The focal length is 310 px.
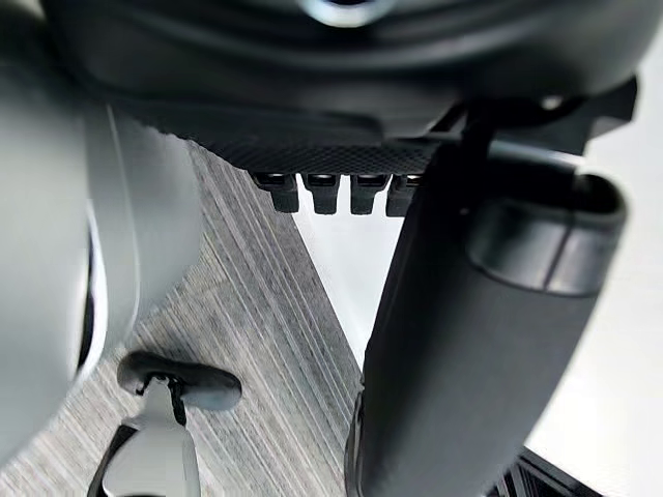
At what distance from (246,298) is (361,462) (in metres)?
0.517

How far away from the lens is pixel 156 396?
0.426 meters

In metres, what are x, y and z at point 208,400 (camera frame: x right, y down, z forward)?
(-0.233, 0.232, 0.524)

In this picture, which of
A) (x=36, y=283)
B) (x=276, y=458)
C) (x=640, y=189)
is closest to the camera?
(x=36, y=283)

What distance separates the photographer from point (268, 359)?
0.570 metres

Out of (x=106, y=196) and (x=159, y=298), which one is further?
(x=159, y=298)

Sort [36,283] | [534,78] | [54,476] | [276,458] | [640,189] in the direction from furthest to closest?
[276,458] → [54,476] → [640,189] → [36,283] → [534,78]

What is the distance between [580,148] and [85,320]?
11.5 cm

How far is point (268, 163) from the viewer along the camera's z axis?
0.277ft

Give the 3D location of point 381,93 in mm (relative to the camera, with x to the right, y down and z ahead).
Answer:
(5, -26, 47)

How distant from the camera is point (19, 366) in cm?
6.6

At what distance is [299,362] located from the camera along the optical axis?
59.7 centimetres

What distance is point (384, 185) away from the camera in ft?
0.428

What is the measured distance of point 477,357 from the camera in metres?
0.044

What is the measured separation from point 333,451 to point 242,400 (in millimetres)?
232

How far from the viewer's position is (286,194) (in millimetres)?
136

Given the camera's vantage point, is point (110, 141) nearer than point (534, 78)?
No

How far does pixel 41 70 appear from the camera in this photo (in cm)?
6.1

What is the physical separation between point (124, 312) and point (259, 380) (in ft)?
1.691

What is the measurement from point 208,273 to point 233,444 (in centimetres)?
31.2

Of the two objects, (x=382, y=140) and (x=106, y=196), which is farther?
(x=106, y=196)

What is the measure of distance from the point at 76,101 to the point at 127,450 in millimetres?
347

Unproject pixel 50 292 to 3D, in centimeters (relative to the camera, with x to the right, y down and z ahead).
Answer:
(-6.8, 0.7, 7.0)
